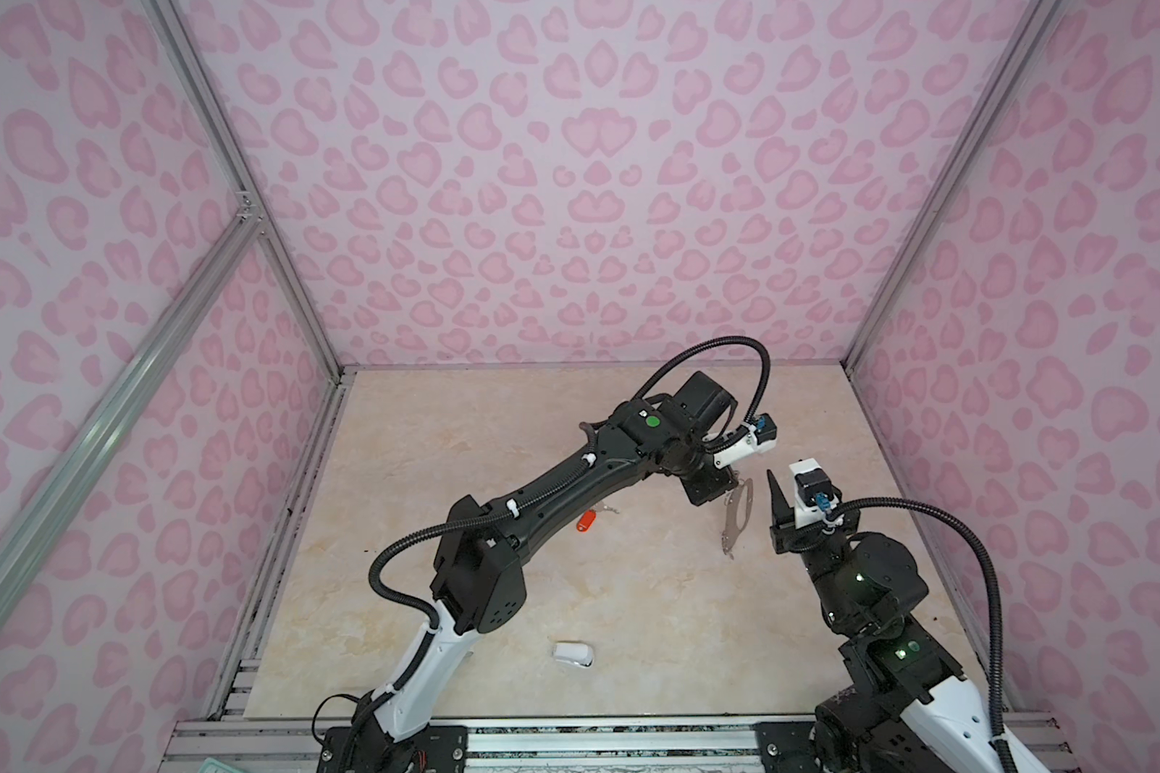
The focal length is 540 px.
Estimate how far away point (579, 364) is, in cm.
123.4
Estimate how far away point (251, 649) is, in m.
0.869
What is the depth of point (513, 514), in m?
0.539
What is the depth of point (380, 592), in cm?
50.1
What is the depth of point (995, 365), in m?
0.867
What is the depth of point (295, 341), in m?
1.120
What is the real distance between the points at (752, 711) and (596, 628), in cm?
25.4
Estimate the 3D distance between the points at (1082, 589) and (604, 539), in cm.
67.2
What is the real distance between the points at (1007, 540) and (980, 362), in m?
0.289
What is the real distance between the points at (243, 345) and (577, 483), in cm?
72.0
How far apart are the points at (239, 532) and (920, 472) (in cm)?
126.3
